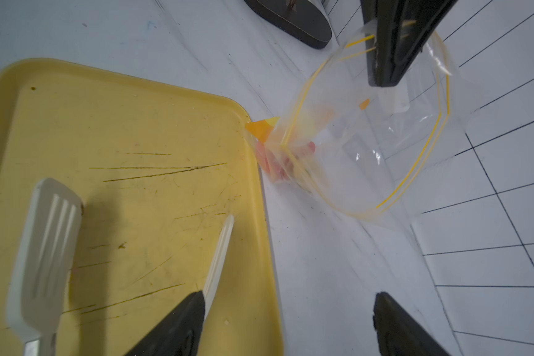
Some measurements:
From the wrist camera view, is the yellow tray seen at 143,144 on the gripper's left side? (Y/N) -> Y
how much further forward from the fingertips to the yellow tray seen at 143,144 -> 14.6 centimetres
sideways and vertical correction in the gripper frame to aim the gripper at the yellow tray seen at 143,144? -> left by 15.2 centimetres / up by 2.7 centimetres
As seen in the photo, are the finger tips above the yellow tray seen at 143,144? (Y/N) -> N
